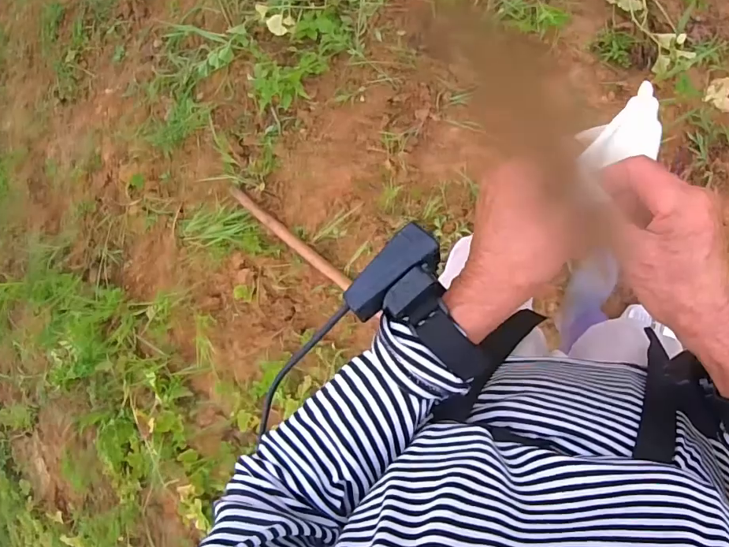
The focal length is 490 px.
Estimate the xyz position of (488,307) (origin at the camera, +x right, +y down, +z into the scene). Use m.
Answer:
(0.076, 0.021, 0.289)

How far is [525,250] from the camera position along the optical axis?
27.8cm

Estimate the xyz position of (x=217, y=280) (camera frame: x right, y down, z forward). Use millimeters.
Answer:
(-452, 13, 1444)

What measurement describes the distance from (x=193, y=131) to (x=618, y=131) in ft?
4.349

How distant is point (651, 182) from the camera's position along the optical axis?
227 mm

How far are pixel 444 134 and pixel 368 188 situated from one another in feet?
0.780

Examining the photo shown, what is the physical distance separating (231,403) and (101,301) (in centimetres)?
64.0

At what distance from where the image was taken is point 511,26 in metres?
0.962

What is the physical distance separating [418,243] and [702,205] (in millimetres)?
174

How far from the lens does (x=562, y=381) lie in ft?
1.129

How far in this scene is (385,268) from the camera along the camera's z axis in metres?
0.309

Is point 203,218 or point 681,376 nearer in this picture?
point 681,376

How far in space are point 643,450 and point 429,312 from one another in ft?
0.559

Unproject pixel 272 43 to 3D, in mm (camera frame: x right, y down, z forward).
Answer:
(-280, -611, 1195)

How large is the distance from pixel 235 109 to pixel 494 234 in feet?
3.903

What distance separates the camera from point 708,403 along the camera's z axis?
0.815 ft

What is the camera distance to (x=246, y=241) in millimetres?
1374

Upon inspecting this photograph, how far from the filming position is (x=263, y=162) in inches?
51.61

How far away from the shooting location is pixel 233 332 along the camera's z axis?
1.461 metres
